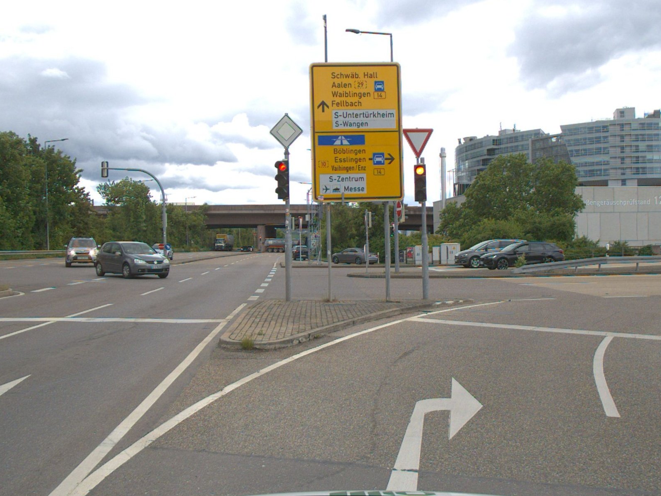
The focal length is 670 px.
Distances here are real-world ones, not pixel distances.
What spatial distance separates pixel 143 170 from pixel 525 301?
34159 mm

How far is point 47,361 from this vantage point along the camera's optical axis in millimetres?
8774

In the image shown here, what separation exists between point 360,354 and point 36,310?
8.95 meters

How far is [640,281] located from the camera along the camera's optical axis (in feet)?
80.2

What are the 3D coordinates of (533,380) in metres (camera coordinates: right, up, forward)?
(2.30, -1.42, 7.49)

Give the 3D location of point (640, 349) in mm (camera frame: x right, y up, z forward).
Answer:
(4505, -1399, 9594)

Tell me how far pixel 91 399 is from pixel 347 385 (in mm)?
2632

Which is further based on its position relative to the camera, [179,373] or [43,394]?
[179,373]

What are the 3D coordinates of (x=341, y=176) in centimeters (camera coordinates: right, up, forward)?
(26, 167, 1633)

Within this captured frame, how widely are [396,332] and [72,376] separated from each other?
5.44 meters

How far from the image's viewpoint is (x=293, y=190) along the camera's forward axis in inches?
633

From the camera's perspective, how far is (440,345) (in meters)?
10.00

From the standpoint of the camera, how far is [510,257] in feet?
117

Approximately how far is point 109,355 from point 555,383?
581cm

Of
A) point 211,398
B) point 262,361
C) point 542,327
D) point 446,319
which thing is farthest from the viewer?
point 446,319

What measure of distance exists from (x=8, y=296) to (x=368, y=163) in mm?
10414

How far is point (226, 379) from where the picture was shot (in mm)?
7653

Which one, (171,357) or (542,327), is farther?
(542,327)

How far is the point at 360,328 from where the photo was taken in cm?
1186

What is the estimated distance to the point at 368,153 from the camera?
1632cm

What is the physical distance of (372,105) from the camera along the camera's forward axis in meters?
16.4

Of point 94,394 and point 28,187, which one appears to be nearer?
point 94,394

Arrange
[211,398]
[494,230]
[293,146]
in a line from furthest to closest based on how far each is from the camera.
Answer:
[494,230] > [293,146] > [211,398]
